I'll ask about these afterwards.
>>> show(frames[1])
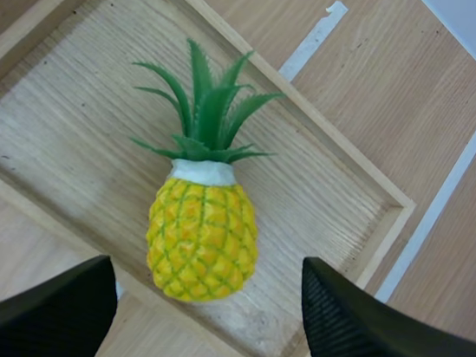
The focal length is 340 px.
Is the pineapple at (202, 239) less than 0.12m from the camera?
No
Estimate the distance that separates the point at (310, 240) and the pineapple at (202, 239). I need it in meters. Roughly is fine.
0.10m
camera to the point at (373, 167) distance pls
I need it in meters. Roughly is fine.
0.23m
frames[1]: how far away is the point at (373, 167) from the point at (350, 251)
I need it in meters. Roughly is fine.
0.06m
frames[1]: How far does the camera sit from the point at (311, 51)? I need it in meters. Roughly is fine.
0.25m
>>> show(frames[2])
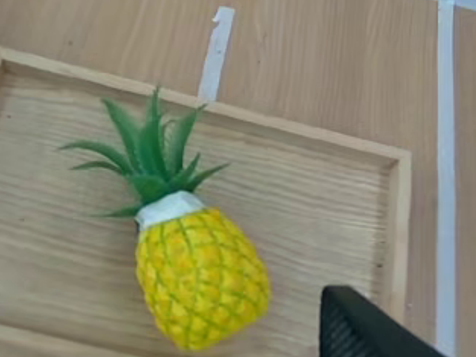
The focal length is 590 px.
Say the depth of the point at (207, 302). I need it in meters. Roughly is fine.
0.27m
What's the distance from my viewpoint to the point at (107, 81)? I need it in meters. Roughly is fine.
0.34m
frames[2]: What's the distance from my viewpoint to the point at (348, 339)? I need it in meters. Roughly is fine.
0.10m
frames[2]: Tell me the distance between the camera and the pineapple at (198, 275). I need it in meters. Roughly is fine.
0.27m
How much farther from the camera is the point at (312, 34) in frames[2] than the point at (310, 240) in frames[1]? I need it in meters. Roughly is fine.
0.18m
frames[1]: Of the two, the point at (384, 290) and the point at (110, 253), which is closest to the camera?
The point at (110, 253)
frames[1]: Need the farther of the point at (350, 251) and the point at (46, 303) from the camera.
The point at (350, 251)
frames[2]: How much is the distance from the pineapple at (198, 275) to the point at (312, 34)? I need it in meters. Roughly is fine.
0.22m
